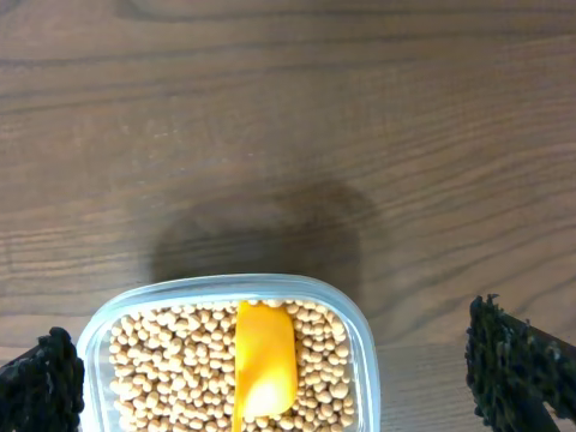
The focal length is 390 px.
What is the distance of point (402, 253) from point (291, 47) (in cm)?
16.0

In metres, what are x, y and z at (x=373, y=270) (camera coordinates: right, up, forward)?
(0.059, -0.038, 0.276)

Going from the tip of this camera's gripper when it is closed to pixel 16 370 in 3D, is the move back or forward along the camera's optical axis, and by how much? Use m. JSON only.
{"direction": "back", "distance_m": 0.022}

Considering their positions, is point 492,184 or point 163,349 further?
point 492,184

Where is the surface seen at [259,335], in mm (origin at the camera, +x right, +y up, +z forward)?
(-16, -65, 211)

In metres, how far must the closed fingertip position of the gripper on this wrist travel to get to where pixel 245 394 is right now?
0.124

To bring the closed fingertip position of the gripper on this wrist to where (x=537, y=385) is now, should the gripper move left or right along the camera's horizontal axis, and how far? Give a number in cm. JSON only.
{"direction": "right", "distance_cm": 5.1}

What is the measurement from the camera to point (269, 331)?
8.35 inches

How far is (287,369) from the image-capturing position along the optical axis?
0.209 metres

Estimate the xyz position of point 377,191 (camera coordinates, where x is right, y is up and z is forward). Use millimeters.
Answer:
(61, 17, 272)

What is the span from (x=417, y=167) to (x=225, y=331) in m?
0.166

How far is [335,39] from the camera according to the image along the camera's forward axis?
0.863ft

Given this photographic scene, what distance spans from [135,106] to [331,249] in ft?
0.558

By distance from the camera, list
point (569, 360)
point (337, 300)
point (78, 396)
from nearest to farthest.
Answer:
point (569, 360)
point (78, 396)
point (337, 300)

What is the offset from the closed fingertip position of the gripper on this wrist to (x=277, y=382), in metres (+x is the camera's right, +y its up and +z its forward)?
(0.002, -0.053, 0.111)

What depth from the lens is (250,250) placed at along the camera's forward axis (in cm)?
27.4

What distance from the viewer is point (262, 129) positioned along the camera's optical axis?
0.878 feet

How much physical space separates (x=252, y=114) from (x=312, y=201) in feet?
0.238

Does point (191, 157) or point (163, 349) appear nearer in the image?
point (163, 349)

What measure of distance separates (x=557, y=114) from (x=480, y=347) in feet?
0.815

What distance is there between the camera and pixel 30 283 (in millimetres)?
274

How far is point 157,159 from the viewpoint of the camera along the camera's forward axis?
26.8 cm

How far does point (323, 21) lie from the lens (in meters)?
0.262

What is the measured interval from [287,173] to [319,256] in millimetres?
62

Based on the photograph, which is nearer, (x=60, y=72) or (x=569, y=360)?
(x=569, y=360)

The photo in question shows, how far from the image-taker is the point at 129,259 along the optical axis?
0.274m

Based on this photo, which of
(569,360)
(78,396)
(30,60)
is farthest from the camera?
(30,60)
